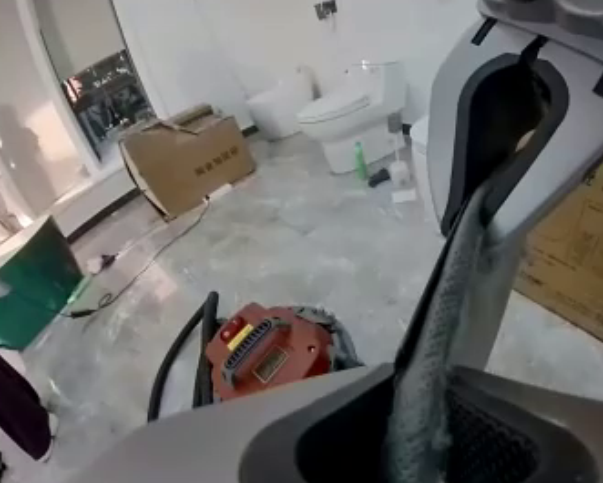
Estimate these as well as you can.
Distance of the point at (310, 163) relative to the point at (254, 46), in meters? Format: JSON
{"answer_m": 1.76}
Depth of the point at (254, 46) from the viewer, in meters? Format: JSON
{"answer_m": 2.75}
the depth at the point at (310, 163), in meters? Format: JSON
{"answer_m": 2.10}
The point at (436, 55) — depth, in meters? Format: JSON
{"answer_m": 1.37}
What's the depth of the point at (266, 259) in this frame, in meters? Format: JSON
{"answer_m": 1.42}
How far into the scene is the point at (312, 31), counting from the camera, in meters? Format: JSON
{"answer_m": 2.24}
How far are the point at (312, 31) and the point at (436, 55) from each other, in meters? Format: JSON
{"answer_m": 1.38}
